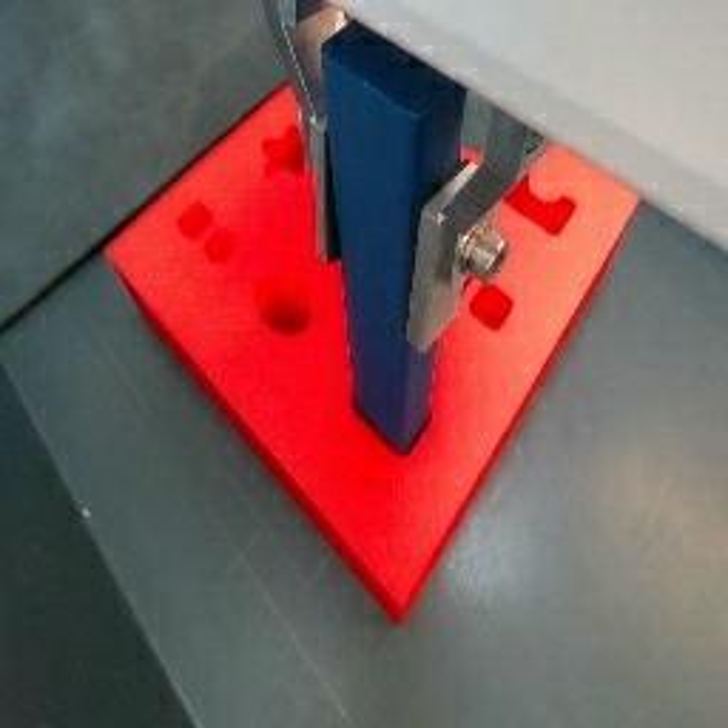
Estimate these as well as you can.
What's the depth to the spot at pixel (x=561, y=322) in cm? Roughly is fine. 23 centimeters
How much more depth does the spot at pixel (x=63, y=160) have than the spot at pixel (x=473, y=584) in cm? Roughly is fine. 9 centimeters
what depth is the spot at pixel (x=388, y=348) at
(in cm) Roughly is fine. 16 centimeters
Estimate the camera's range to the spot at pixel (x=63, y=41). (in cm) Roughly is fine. 31 centimeters
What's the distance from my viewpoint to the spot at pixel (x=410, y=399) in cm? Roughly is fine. 18 centimeters
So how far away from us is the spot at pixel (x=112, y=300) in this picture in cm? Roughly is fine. 31 centimeters
